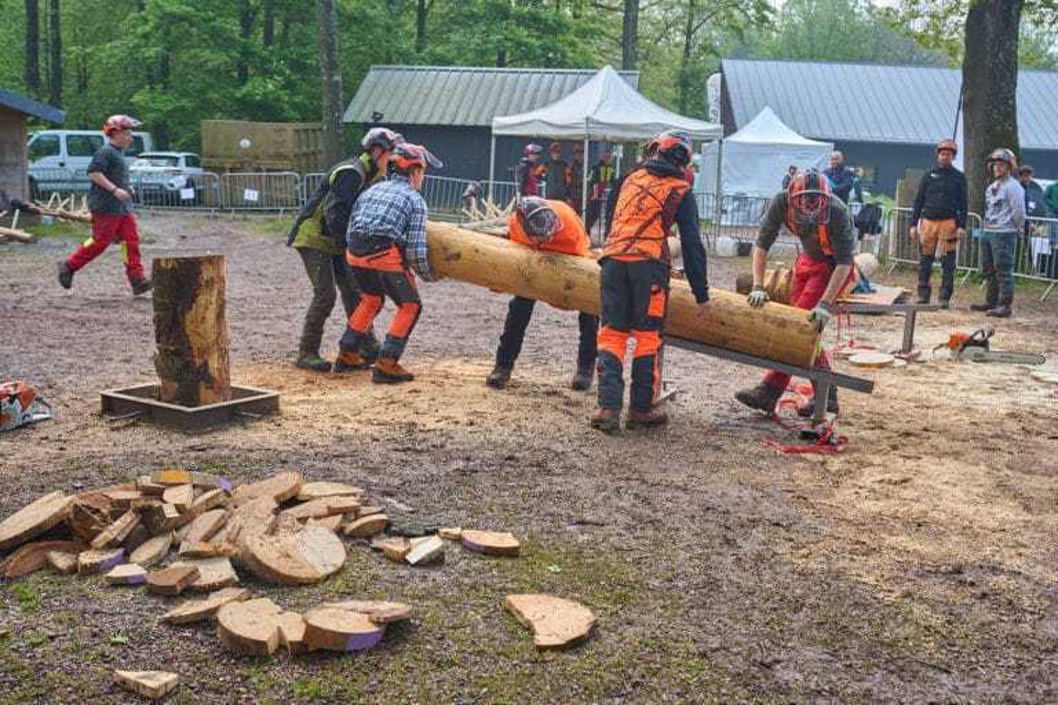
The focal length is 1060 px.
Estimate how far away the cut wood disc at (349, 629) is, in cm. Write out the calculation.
Edges: (303, 623), (385, 630)
Physical span ≈ 28.0 cm
Span in pixels = √((385 - 303)² + (630 - 623)²) = 82 px
Depth = focal length · physical span / span in pixels = 1060 · 28.0 / 82 = 362.0 cm
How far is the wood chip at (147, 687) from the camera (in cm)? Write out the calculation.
Edges: (115, 678), (180, 679)
Physical span ≈ 20.6 cm
Span in pixels = √((180 - 115)² + (679 - 678)²) = 65 px
Depth = focal length · physical span / span in pixels = 1060 · 20.6 / 65 = 335.9 cm
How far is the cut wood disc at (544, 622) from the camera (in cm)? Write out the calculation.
Edges: (513, 616), (595, 616)
Physical span ≈ 30.4 cm
Span in pixels = 595 - 513 = 82 px
Depth = focal length · physical span / span in pixels = 1060 · 30.4 / 82 = 393.0 cm
